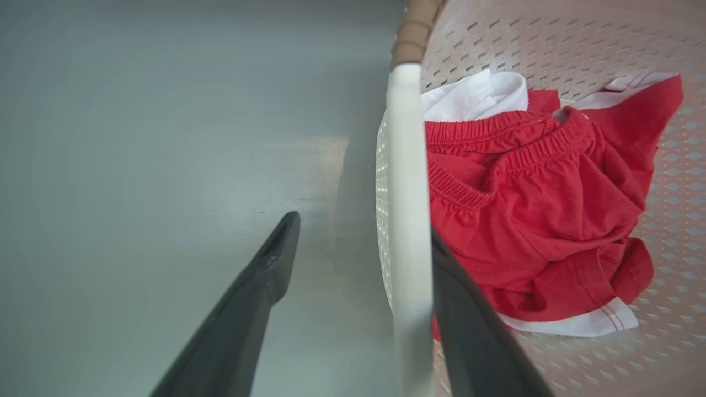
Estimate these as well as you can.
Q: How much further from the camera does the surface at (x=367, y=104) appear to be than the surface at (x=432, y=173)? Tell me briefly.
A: Just about 6.4 cm.
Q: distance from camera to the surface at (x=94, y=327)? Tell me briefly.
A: That's 22.0 cm.
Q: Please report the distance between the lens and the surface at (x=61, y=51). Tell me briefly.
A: I'd say 20.6 cm.
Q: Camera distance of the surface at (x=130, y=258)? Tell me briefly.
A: I'd say 22.1 cm.
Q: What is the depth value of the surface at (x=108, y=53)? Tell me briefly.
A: About 21.2 cm.
